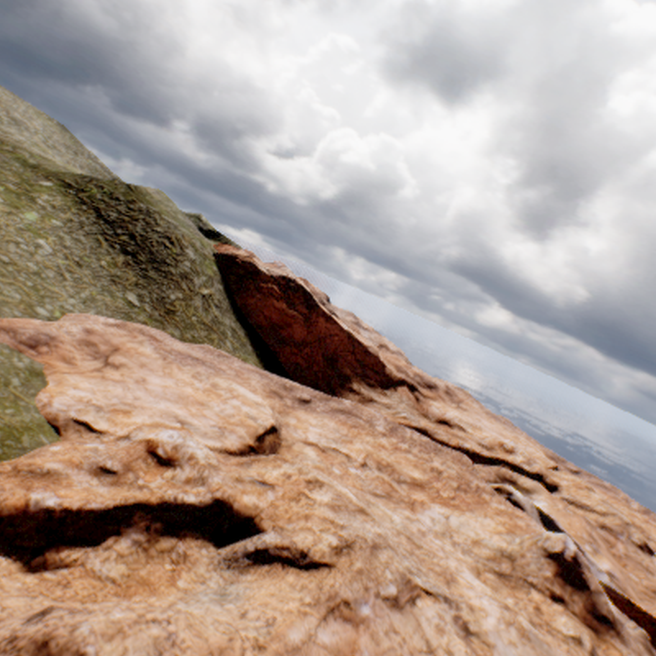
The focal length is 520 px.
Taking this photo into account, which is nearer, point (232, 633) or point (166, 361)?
point (232, 633)

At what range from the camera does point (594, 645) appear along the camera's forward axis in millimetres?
29310

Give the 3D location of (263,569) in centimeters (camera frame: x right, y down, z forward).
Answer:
(-237, 842, 1999)

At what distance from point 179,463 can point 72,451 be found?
426 cm

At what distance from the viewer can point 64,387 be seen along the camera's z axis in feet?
84.6

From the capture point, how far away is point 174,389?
30.5 m

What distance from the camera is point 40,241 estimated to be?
3708cm

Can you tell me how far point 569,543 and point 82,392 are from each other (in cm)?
2865

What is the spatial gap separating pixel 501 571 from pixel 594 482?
1995 inches

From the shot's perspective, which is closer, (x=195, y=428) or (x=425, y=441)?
(x=195, y=428)

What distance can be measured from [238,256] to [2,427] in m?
36.6

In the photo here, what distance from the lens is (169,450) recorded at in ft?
76.2

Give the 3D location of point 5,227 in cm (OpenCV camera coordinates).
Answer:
(-2267, -712, 3516)

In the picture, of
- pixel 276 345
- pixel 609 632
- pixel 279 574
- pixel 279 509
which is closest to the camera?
pixel 279 574

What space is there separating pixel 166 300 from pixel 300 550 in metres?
28.0

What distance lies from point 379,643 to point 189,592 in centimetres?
658

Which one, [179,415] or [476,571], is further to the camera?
[476,571]

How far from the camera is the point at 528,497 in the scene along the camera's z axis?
44050 millimetres

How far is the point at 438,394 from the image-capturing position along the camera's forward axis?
68468 mm

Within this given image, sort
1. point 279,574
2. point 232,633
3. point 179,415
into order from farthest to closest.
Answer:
point 179,415 → point 279,574 → point 232,633

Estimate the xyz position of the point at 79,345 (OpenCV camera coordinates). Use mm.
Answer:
(-14246, 874, 29765)

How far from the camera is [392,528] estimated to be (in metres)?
27.8

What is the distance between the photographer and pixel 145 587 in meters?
18.1
